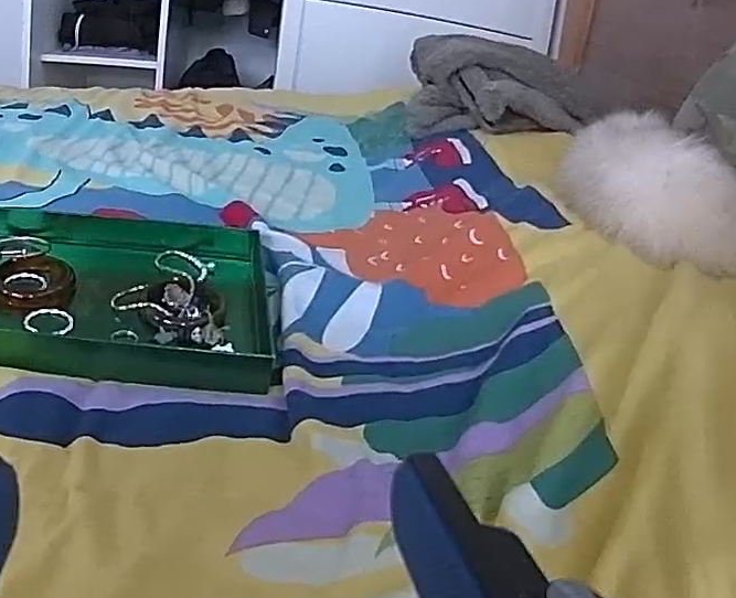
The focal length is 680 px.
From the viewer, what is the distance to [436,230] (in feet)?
2.43

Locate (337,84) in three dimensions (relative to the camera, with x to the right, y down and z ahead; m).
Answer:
(-0.068, -0.571, 1.755)

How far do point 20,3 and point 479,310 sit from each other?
88.06 inches

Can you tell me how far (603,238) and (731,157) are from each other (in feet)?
0.49

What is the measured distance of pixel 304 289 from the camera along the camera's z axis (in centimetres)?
58.2

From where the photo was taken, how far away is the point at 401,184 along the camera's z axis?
35.91 inches

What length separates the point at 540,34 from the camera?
68.58 inches

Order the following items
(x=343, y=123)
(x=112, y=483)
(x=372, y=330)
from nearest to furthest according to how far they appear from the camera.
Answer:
1. (x=112, y=483)
2. (x=372, y=330)
3. (x=343, y=123)

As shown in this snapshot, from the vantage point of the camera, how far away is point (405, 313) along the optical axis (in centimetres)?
59.3

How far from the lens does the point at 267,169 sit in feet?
2.99

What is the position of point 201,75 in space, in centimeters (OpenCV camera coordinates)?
(-47.9, -67.0, 190.4)

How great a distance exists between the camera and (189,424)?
0.44m

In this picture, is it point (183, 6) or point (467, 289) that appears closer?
point (467, 289)

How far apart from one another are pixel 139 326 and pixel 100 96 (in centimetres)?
86.1

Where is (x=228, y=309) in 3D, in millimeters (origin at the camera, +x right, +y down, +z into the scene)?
(-121, 9, 585)

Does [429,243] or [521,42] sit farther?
[521,42]

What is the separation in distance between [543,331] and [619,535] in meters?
0.22

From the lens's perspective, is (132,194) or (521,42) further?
(521,42)

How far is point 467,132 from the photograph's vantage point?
1.03 m

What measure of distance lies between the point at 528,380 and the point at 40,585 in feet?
1.16

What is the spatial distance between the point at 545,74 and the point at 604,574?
2.916 feet

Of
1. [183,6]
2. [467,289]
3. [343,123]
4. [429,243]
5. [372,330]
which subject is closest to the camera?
[372,330]

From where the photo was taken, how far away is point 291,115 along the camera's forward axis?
1.24 metres
